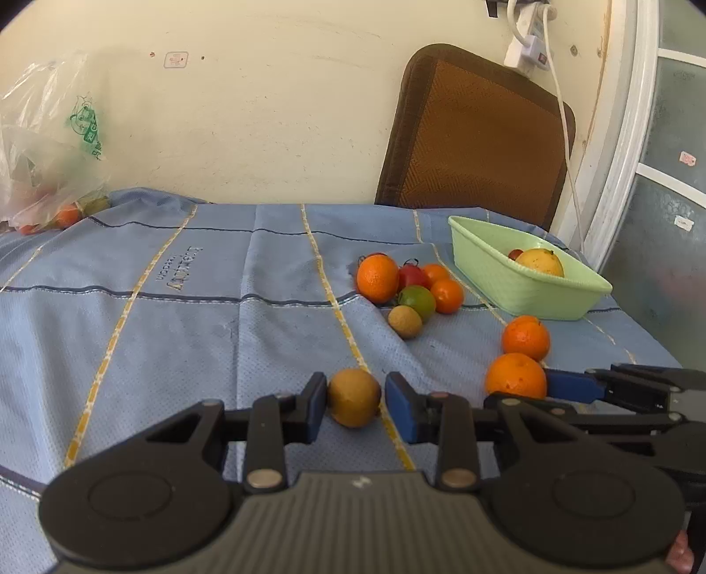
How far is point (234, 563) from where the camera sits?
3.6cm

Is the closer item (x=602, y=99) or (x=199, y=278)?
(x=199, y=278)

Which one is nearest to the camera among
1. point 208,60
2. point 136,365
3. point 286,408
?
point 286,408

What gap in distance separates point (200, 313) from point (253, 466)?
166 mm

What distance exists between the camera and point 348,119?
1.336ft

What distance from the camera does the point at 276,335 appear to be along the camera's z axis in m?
0.200

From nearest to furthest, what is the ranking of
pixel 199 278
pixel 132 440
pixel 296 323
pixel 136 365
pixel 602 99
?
pixel 132 440, pixel 136 365, pixel 296 323, pixel 199 278, pixel 602 99

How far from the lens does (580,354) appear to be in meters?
0.255

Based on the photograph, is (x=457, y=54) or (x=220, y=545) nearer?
(x=220, y=545)

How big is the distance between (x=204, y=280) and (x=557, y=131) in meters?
0.609

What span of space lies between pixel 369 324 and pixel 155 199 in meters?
0.365

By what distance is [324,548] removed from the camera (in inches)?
1.67

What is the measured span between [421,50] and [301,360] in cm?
42.8

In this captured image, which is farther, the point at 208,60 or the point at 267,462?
the point at 208,60

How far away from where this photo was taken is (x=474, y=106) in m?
0.408

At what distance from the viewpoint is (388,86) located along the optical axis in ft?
1.280

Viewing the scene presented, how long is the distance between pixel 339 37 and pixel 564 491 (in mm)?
493

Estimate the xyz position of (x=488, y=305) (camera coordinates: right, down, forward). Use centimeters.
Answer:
(12.1, 0.2, 29.7)

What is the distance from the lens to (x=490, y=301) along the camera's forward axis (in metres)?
0.307

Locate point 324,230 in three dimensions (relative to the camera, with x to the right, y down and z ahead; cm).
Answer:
(-4.5, -9.1, 39.8)

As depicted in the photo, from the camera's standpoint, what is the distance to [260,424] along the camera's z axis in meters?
0.081

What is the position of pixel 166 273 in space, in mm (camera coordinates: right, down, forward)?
(-160, -25, 235)

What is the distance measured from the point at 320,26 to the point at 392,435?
47.0 cm
